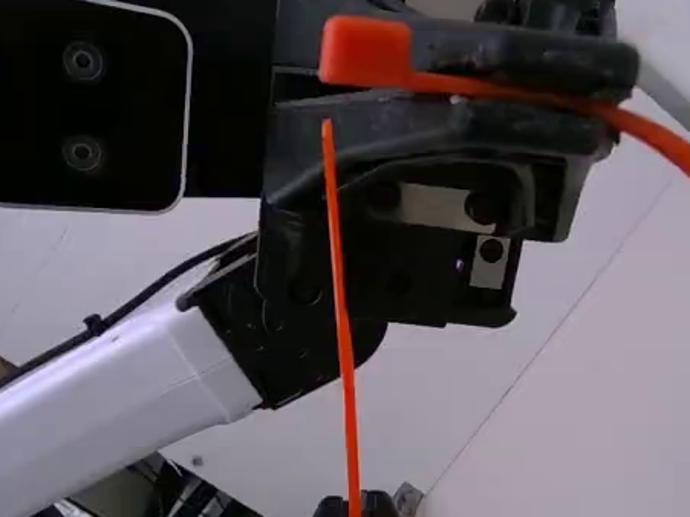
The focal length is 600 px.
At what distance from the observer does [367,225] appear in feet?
0.474

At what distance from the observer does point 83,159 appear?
12.5 cm

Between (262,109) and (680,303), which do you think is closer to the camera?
(262,109)

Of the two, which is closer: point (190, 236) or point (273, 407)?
point (273, 407)

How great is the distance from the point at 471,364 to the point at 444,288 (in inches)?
27.40

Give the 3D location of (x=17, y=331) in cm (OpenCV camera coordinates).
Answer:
(-42.3, 9.4, 77.4)

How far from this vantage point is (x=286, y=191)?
119mm

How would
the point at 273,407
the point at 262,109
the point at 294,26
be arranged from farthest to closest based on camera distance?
the point at 273,407 → the point at 262,109 → the point at 294,26

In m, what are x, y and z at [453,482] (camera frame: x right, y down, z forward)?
(0.148, 0.306, 0.794)

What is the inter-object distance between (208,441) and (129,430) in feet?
1.977

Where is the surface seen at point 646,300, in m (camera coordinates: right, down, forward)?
(0.349, 0.049, 0.683)

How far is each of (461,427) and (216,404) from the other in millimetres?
657

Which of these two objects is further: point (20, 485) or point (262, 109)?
point (20, 485)

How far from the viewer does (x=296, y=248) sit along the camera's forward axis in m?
0.135

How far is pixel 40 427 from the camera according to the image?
0.250 meters

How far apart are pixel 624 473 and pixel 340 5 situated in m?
0.571

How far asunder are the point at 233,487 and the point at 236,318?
68.2 centimetres

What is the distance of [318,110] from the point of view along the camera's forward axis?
0.099 metres

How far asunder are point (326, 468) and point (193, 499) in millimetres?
1118

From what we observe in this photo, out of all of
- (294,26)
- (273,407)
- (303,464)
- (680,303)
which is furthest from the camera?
(303,464)

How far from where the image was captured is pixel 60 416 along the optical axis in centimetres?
24.8

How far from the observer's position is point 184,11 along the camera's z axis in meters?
0.143

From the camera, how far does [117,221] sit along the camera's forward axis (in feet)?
2.494
